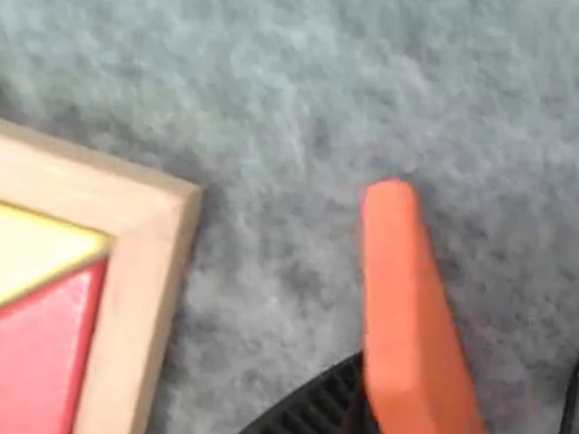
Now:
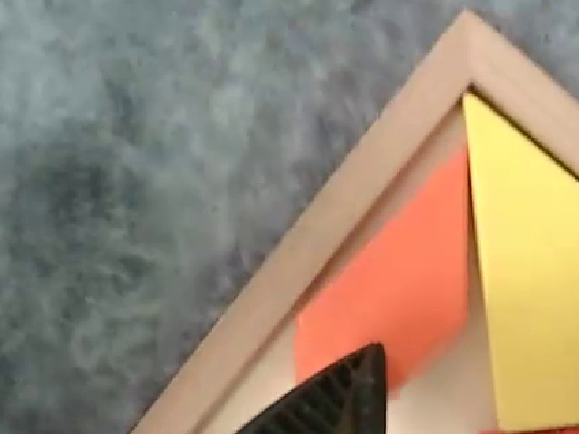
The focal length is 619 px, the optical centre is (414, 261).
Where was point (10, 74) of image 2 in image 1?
out of view
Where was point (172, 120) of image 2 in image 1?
out of view
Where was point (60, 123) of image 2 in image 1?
out of view
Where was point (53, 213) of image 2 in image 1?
out of view
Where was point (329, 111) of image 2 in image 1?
out of view
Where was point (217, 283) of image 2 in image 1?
out of view
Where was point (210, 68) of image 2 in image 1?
out of view
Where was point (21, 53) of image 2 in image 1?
out of view
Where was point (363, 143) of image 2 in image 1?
out of view
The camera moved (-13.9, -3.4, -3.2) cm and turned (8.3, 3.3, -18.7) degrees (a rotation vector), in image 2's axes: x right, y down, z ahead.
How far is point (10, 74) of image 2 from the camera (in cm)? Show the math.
Match in image 1: out of view, so can't triangulate
Estimated depth ≈ 13.0 cm
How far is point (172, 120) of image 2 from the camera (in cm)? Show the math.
Match in image 1: out of view, so can't triangulate
Estimated depth ≈ 13.1 cm
